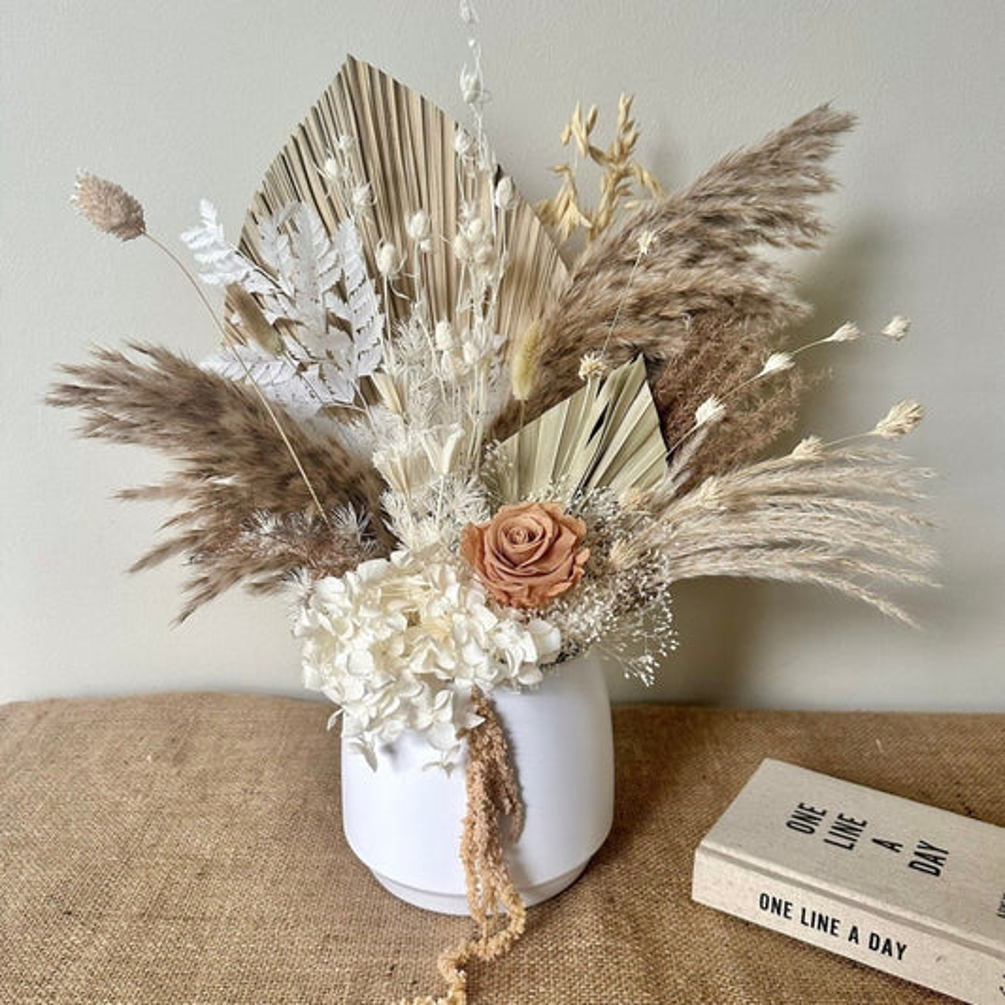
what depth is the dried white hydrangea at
66.4 centimeters.
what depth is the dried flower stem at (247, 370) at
72.8 centimeters.
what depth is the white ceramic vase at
69.7 centimeters.
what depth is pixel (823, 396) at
87.2 centimeters.
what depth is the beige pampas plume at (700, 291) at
72.7 centimeters.
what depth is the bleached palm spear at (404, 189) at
77.8 centimeters.
